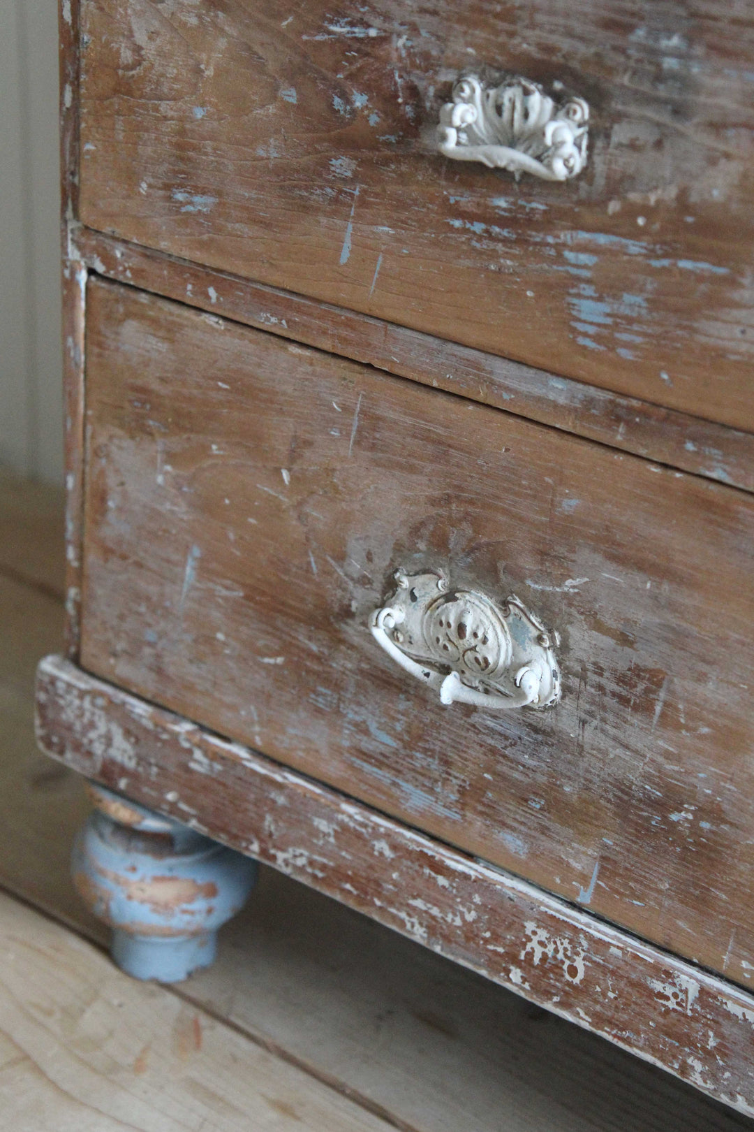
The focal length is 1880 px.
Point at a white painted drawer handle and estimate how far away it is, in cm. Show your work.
Position in the image: (468, 646)
Edges: (375, 609), (558, 686)
Size in the image = √((558 - 375)² + (686 - 609)²) = 199 px
True size ≈ 9.4 cm
Distance = focal length · true size / size in the image = 1880 · 9.4 / 199 = 88.8 cm
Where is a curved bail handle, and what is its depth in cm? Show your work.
Position in the image: (451, 680)
Edges: (372, 633), (533, 703)
Size in the image = √((533 - 372)² + (703 - 633)²) = 176 px
True size ≈ 8.3 cm
Distance = focal length · true size / size in the image = 1880 · 8.3 / 176 = 88.7 cm
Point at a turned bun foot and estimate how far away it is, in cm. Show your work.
Position in the image: (156, 887)
Edges: (89, 786), (213, 958)
Size in the image = √((213 - 89)² + (958 - 786)²) = 212 px
True size ≈ 12.2 cm
Distance = focal length · true size / size in the image = 1880 · 12.2 / 212 = 108.2 cm
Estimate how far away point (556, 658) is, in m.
0.873
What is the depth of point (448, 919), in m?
0.955
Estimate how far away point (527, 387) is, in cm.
84.2
